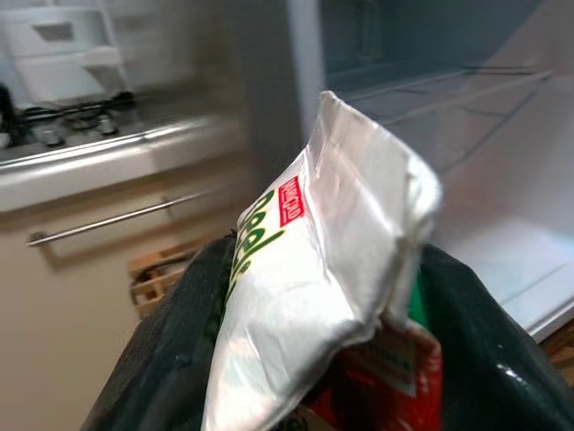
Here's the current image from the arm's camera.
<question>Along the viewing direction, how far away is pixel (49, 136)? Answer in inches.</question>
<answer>Around 23 inches.</answer>
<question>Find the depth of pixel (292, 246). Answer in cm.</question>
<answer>Around 7 centimeters.</answer>
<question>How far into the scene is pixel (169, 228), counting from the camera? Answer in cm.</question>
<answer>Pixel (169, 228) sits about 58 centimeters away.</answer>
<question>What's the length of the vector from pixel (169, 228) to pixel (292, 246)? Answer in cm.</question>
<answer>Roughly 55 centimeters in a straight line.</answer>
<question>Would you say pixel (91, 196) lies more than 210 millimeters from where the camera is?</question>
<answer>Yes.</answer>
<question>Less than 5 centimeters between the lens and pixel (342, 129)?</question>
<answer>No.</answer>
